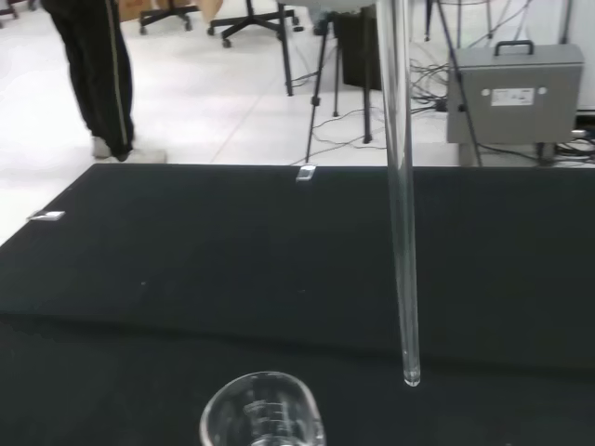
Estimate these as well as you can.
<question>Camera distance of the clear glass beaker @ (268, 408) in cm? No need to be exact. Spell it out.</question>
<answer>Thirty-eight centimetres</answer>
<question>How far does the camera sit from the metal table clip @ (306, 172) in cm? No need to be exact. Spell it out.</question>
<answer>Eighty centimetres</answer>
